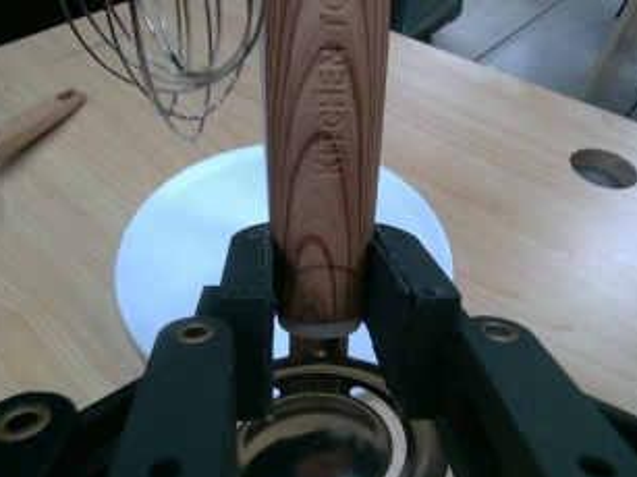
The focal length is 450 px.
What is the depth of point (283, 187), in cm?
9.2
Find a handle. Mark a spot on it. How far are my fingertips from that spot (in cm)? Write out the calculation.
Where the fingertips would meet: pixel (329, 275), depth ≈ 11.2 cm
Handle: pixel (326, 34), depth ≈ 8.3 cm
Ahead = object depth − fingertip depth = 8.3 − 11.2 = -2.9 cm
Right of the fingertips ≈ -0.3 cm
Down from the fingertips ≈ -4.6 cm
Straight-line distance = √(ahead² + right² + down²) = √((-2.9)² + (-0.3)² + (-4.6)²) = 5.4 cm
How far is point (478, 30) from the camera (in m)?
1.936
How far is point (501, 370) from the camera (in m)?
0.063
